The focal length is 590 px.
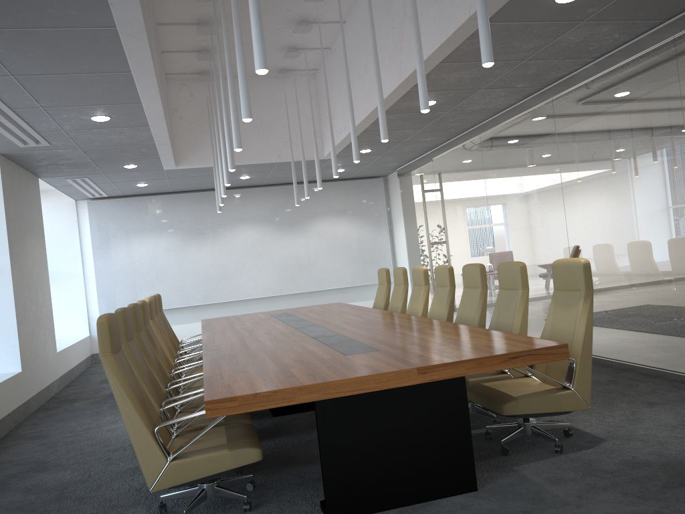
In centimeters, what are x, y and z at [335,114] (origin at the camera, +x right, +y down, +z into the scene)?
(-11, -231, 962)

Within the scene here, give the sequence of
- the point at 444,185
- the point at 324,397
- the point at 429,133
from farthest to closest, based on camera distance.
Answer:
the point at 444,185
the point at 429,133
the point at 324,397

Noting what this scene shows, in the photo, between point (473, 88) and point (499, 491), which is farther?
point (473, 88)

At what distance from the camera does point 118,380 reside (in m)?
3.76

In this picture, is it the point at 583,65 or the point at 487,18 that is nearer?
the point at 487,18

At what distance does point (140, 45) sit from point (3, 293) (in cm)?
468

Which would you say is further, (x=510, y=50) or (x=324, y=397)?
(x=510, y=50)

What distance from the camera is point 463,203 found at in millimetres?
10333

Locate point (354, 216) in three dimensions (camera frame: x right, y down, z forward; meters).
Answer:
(0.29, -0.95, 13.93)

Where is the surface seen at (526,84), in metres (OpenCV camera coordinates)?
(2.27, -2.13, 7.33)

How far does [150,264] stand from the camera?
1283 centimetres

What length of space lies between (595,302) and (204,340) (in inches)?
181

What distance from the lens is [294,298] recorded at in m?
13.7

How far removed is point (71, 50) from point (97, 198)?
28.1 ft

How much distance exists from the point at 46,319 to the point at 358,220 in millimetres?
7071

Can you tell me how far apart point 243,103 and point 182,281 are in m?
9.43

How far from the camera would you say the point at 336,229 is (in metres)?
13.8

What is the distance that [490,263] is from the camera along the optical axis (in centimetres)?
962

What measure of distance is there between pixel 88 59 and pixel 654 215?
220 inches

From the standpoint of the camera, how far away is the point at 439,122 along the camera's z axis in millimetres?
8929

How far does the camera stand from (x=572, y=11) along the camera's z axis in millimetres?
5100

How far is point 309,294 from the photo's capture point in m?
13.8

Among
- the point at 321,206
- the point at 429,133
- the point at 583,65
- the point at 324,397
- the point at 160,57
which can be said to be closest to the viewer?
the point at 324,397
